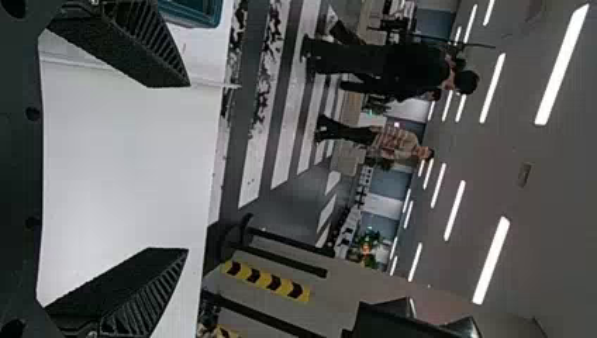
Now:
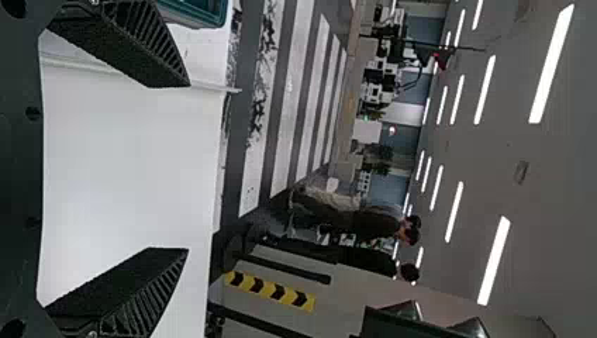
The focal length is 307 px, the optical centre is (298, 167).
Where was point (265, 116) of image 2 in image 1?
[268, 108]
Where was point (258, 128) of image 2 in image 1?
[261, 120]
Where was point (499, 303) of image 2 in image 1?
[494, 302]
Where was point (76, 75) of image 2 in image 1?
[68, 71]
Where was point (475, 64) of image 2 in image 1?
[484, 61]
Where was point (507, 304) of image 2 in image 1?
[502, 304]
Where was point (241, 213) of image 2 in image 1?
[241, 204]
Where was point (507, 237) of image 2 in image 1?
[506, 237]
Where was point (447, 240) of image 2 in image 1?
[445, 238]
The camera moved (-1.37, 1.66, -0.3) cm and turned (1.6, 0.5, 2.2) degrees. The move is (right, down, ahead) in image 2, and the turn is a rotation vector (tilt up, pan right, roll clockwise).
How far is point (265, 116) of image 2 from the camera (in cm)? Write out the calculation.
In image 1: (268, 108)
Lens distortion: small
With the camera's turn undone = (268, 108) rotated by (-1.6, -0.5, -2.2) degrees = (263, 118)
Disparity in x = 263 - 265 = -2 px, too small to triangulate
Depth ≈ 283.1 cm
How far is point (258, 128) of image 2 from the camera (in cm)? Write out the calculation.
In image 1: (261, 120)
Lens distortion: small
With the camera's turn undone = (261, 120) rotated by (-1.6, -0.5, -2.2) degrees = (257, 130)
Disparity in y = 130 - 128 = 2 px, too small to triangulate
Depth ≈ 272.3 cm
